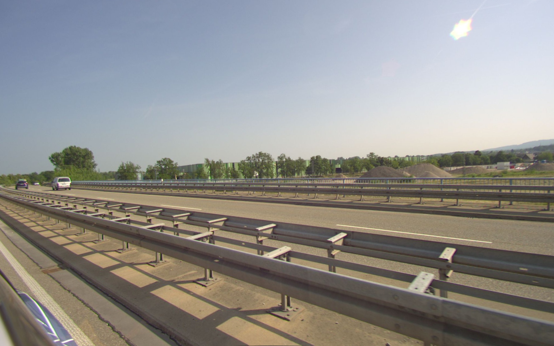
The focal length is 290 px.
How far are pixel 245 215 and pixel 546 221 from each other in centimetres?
995

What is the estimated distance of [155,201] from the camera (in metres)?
19.6

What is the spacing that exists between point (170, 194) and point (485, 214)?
21.8 metres

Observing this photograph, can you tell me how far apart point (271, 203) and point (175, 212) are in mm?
5337

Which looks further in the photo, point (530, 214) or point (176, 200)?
point (176, 200)

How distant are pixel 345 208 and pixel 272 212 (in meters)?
3.54

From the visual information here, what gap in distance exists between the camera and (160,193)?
26.2 metres

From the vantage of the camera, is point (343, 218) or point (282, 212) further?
point (282, 212)

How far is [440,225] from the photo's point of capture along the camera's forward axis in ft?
28.1

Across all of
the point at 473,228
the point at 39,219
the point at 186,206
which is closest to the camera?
the point at 473,228

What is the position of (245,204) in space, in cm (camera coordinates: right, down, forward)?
(-147, 175, 1578)

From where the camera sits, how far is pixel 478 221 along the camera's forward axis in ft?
30.4

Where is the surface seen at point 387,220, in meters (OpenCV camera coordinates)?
(3.90, 1.59, 9.75)

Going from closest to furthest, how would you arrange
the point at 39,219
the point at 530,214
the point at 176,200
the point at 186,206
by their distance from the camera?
the point at 530,214 → the point at 39,219 → the point at 186,206 → the point at 176,200

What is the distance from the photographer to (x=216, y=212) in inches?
514

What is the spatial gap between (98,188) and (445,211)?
43177mm

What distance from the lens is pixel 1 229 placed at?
9.03m

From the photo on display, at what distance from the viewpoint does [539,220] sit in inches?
353

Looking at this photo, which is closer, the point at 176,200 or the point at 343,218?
the point at 343,218

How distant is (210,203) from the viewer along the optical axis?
56.5ft

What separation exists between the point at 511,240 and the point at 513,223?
2724mm

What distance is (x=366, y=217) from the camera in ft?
34.6

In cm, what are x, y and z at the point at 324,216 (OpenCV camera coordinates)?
(198, 165, 1094)
